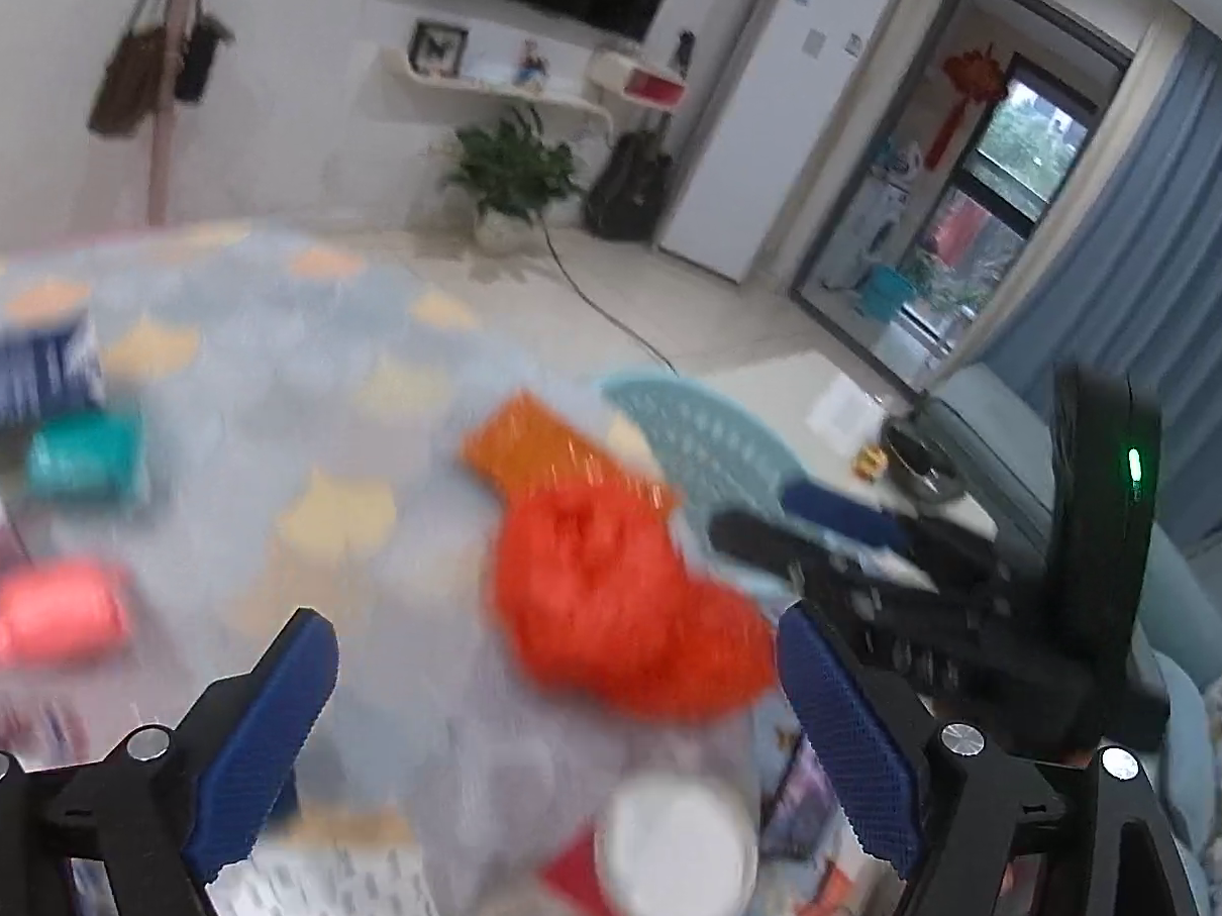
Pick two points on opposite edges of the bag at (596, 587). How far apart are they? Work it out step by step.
True span ≈ 12.7 cm
Edge pixels: (515, 488), (706, 722)
Span in the image = √((706 - 515)² + (722 - 488)²) = 302 px
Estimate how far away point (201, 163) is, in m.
1.410
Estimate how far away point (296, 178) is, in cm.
165.3
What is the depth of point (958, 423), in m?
1.583
